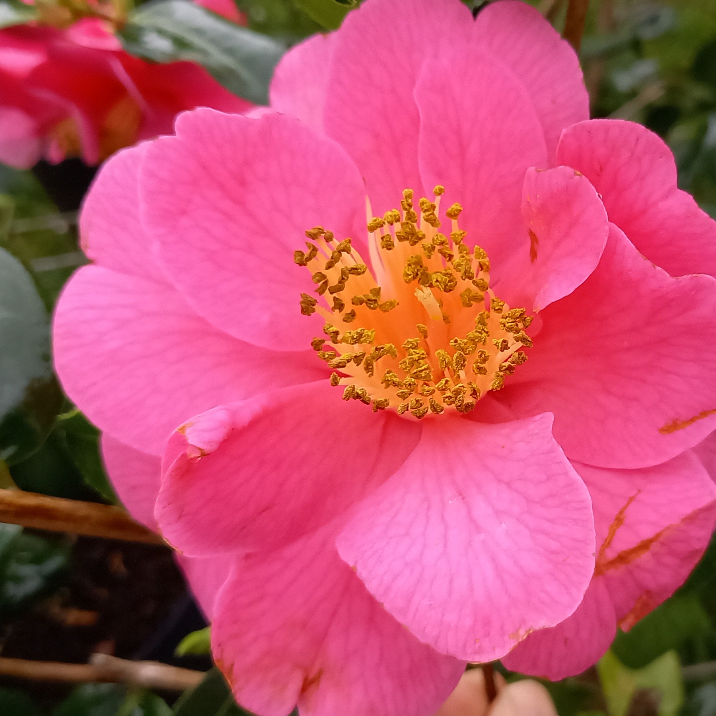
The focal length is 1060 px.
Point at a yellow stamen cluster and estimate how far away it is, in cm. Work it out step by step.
Location: (411, 312)
Edges: (318, 226), (497, 389)
Apparent size = √((497 − 318)² + (389 − 226)²) = 242 px
Real size ≈ 3.9 cm
Depth = focal length × real size ÷ apparent size = 1060 × 3.9 ÷ 242 = 17.1 cm
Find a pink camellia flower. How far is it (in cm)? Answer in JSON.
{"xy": [79, 93], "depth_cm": 24.5}
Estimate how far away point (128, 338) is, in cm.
15.7
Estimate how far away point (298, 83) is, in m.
0.18
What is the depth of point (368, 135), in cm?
16.6
